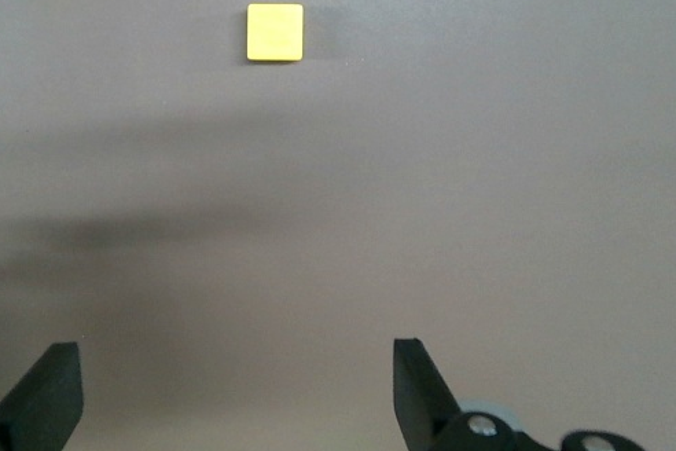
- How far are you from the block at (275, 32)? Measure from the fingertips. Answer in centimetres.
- 36.2cm
